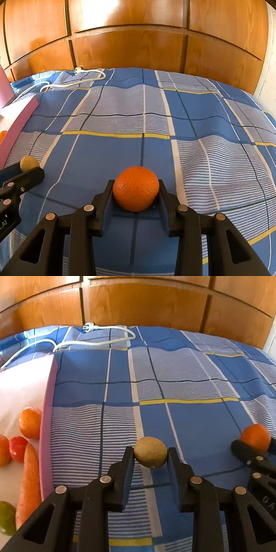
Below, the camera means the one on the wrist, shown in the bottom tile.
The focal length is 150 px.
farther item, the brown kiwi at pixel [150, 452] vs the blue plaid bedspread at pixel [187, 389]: The blue plaid bedspread
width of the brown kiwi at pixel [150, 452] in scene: 2.6 centimetres
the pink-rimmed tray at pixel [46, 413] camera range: 13.6 centimetres
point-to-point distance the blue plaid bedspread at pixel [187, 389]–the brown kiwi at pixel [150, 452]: 13.9 centimetres
